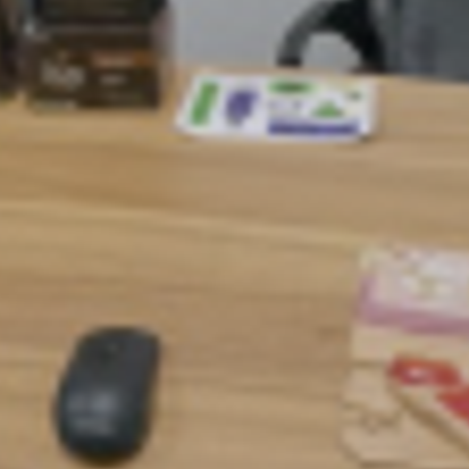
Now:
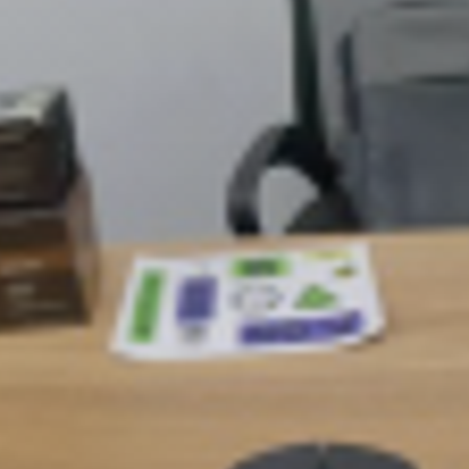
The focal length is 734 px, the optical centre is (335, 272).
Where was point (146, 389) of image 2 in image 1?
[194, 153]
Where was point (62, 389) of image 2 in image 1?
[135, 149]
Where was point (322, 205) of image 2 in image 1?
[361, 71]
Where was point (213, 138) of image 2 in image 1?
[275, 6]
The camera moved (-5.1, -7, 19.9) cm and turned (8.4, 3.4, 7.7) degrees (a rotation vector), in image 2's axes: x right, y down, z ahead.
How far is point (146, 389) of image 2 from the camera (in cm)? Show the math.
Match in image 1: (194, 153)
Lens distortion: too large to triangulate
Depth by eye ≈ 48.0 cm
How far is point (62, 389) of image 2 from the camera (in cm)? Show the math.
Match in image 1: (135, 149)
Lens distortion: too large to triangulate
Depth by eye ≈ 47.8 cm
